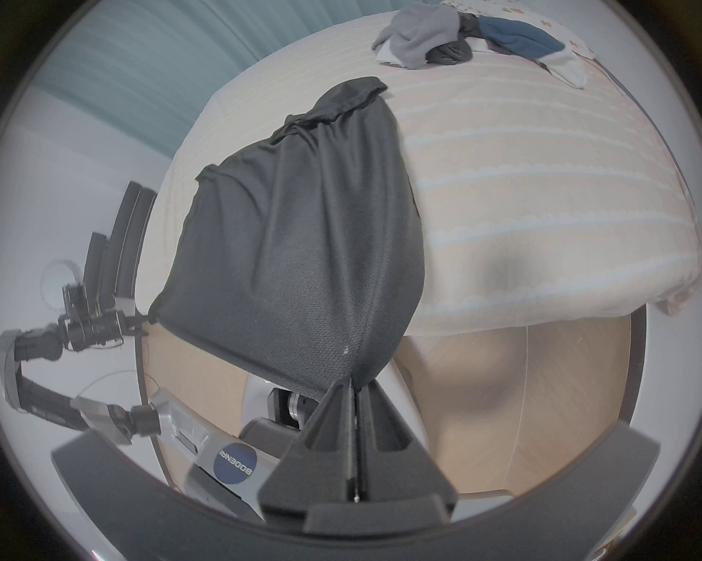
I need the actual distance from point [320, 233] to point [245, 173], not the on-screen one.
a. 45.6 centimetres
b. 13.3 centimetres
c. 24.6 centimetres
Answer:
c
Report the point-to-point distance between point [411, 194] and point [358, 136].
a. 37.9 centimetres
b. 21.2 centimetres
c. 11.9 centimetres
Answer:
c
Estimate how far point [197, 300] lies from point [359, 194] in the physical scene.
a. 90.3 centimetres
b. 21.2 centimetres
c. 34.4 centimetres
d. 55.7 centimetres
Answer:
c
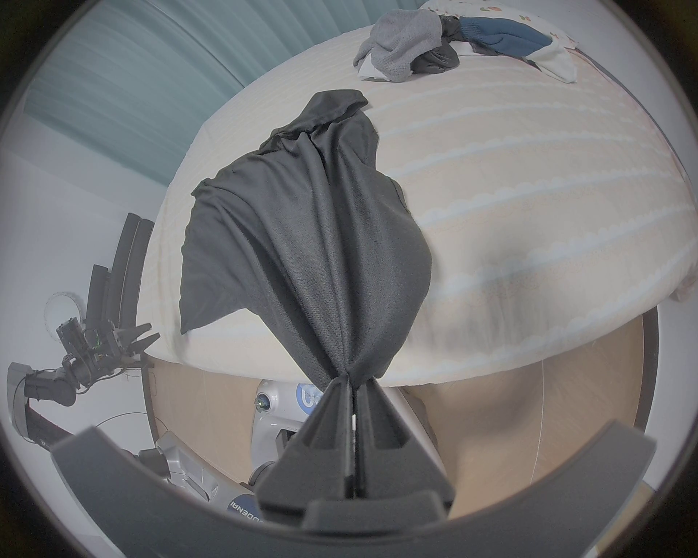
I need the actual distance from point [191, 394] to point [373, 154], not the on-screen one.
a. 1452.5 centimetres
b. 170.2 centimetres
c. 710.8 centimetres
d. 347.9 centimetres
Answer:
b
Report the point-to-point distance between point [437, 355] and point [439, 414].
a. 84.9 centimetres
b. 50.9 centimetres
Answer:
b
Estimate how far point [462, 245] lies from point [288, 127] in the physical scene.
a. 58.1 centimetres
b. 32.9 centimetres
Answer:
b
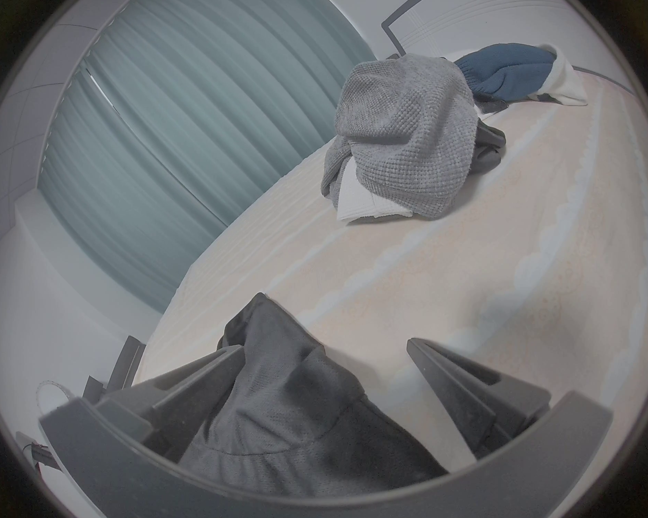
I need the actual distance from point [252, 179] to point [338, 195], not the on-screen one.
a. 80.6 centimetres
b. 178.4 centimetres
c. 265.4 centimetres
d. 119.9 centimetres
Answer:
d
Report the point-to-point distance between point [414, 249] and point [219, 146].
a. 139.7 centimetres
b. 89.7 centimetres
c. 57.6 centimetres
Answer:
a
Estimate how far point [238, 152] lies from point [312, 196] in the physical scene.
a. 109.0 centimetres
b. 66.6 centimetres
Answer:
a
